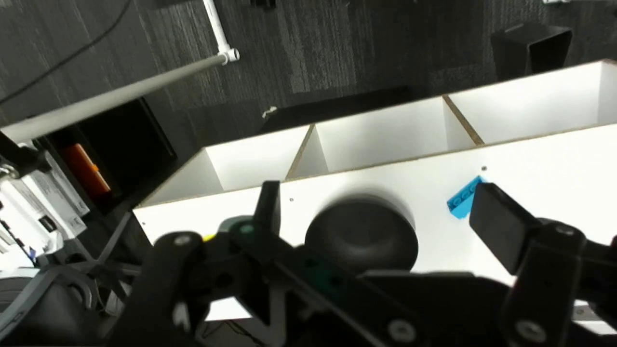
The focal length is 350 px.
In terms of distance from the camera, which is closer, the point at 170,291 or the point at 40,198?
the point at 170,291

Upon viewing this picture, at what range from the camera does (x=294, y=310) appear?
0.330ft

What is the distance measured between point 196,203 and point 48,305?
1088 mm

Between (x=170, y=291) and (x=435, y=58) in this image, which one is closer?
(x=170, y=291)

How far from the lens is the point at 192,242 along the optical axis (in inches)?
4.11

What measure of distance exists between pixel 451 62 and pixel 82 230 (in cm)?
132.2

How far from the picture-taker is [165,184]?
2.470ft

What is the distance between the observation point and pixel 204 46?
1343mm

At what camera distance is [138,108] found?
1.456 m

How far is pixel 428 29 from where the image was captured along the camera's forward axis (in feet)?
3.856

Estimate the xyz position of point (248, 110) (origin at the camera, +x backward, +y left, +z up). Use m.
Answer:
(-1.433, 0.250, 0.264)

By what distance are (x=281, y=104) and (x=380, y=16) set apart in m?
0.481

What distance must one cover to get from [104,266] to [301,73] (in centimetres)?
136.6

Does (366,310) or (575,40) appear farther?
(575,40)

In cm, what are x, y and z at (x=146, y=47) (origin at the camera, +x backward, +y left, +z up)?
(-138.8, 64.0, 50.0)

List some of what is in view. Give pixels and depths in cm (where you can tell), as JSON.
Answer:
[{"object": "blue block", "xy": [463, 196], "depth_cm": 53.7}, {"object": "yellow block", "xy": [208, 238]}]

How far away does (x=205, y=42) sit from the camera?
1336 millimetres

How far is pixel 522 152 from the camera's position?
493 mm
